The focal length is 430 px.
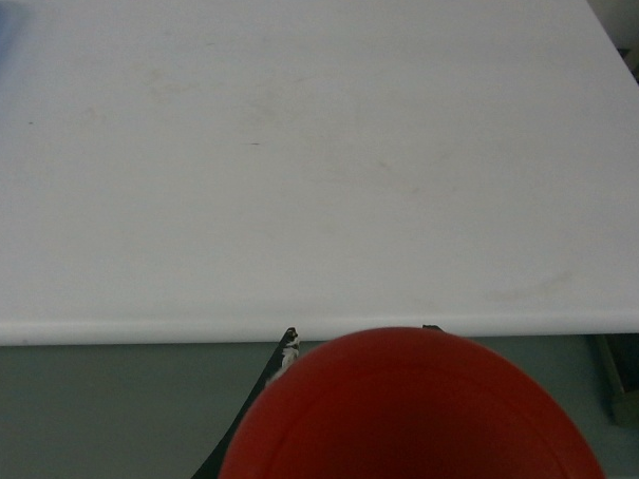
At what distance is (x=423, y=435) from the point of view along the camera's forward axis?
0.212ft

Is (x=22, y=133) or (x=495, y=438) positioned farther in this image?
(x=22, y=133)

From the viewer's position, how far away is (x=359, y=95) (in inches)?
14.14

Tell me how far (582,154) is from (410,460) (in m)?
0.351

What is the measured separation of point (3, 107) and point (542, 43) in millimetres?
472

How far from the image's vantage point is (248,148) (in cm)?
32.3

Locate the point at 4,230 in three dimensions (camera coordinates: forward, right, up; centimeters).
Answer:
(28.0, -20.5, 0.6)

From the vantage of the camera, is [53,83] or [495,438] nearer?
[495,438]

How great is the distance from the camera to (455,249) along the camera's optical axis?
28.5 cm

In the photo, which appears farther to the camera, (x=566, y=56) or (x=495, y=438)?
(x=566, y=56)

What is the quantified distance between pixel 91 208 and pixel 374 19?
0.309 metres

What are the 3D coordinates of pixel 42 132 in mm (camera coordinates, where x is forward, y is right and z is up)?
(325, -209, 81)

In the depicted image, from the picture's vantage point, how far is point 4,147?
317 millimetres

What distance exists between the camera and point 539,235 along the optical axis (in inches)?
11.56

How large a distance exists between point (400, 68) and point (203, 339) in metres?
0.283

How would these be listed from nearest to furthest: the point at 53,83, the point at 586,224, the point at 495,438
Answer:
the point at 495,438 → the point at 586,224 → the point at 53,83

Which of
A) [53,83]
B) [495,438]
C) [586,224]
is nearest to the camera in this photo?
[495,438]

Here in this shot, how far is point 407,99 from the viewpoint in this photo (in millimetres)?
359

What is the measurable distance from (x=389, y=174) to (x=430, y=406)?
0.858 ft

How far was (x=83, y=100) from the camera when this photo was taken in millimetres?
344

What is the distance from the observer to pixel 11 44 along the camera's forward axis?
1.231 feet

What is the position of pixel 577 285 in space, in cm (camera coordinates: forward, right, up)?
(27.5, 16.8, -3.0)

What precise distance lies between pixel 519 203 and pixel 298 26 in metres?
0.258
